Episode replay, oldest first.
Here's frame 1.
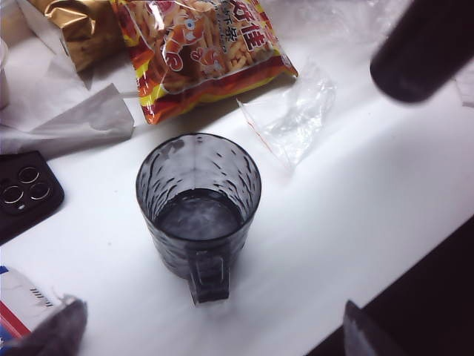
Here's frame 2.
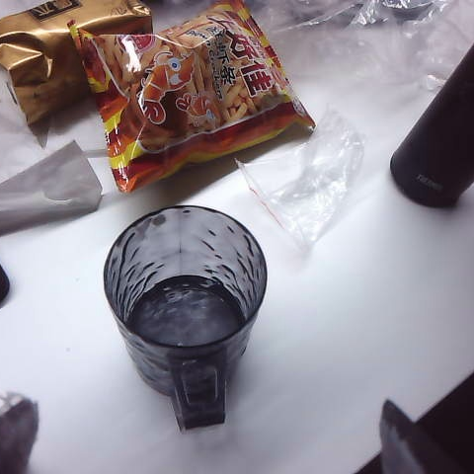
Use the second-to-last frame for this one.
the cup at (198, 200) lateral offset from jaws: 3 cm left
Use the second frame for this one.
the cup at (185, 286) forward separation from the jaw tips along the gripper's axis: 18 cm
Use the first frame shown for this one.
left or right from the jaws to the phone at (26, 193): left
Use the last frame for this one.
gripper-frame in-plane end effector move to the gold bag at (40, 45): 15 cm left, 4 cm up
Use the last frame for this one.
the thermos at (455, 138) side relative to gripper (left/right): right
